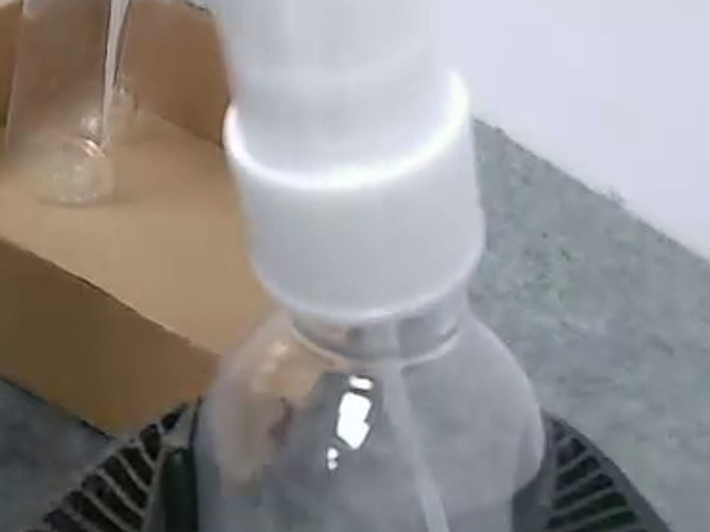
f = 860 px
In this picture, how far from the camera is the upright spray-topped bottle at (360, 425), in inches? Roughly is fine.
About 4 inches from the camera.
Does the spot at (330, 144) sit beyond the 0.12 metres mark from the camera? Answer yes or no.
no
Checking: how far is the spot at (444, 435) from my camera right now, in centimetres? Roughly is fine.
I'd estimate 10 centimetres.
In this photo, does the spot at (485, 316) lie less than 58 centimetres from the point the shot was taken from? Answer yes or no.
yes
